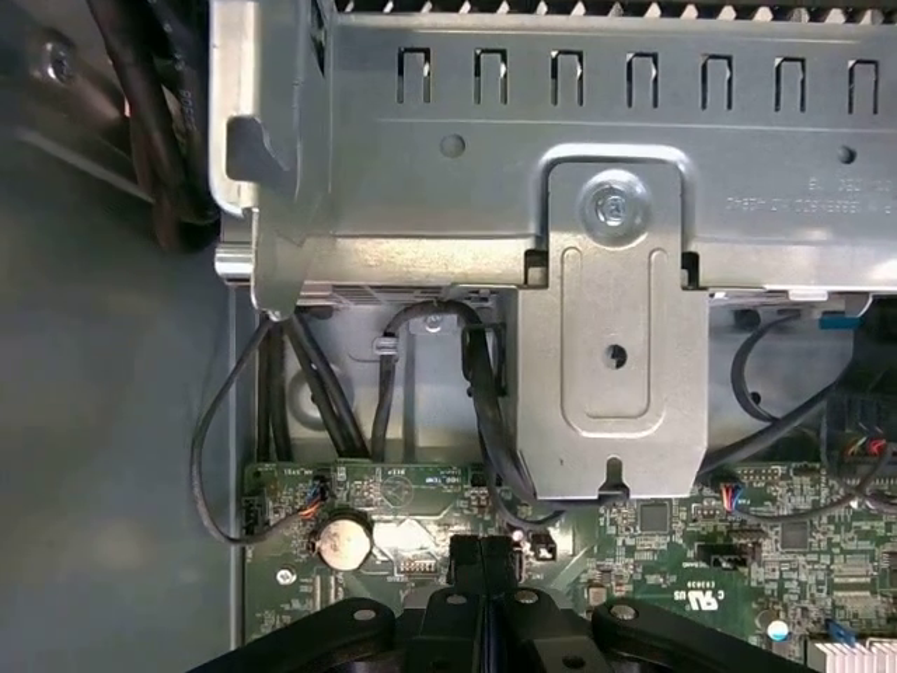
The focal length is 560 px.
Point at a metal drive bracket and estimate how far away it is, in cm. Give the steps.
Pixel: (608, 384)
Edge pixels: (610, 163), (610, 459)
Apparent size = 459 - 163 = 296 px
Real size ≈ 7.3 cm
Depth = focal length · real size / apparent size = 560 · 7.3 / 296 = 13.8 cm
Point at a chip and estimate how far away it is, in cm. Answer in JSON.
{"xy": [652, 512], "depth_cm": 22.1}
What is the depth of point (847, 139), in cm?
13.9
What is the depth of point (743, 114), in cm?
13.8
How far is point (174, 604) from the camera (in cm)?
16.4
